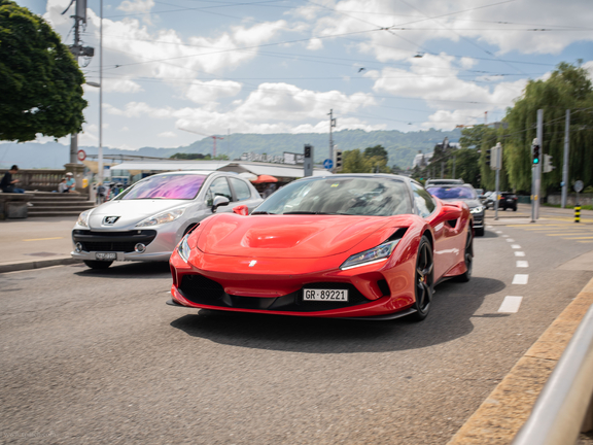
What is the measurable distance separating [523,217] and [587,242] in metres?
17.8

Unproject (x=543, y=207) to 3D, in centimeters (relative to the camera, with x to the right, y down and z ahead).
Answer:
(2318, -140, 5444)

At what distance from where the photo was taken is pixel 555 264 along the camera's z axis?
9508 mm

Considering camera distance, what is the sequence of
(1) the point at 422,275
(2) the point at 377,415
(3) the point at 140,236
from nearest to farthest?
1. (2) the point at 377,415
2. (1) the point at 422,275
3. (3) the point at 140,236

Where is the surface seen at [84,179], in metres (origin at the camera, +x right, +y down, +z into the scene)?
(-11.11, -2.24, 30.41)

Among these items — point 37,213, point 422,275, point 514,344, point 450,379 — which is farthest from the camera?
point 37,213

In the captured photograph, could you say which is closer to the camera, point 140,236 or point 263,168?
point 140,236

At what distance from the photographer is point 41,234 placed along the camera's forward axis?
47.2 feet

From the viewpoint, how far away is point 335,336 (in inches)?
169

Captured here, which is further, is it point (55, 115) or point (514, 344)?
point (55, 115)

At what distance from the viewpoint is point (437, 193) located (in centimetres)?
1784

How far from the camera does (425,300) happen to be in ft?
16.3

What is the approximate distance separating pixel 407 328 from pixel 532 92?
157 ft

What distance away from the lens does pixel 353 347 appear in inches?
156

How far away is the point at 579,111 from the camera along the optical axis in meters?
47.6

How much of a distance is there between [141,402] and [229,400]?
1.41ft

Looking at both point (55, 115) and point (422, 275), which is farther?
point (55, 115)

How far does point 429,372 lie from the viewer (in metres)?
3.42

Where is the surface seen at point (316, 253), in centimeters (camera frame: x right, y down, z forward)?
(15, 23, 423)

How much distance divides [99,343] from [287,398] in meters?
1.76

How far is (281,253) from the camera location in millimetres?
4293

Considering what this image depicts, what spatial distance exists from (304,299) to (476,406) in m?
1.56

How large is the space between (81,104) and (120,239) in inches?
862
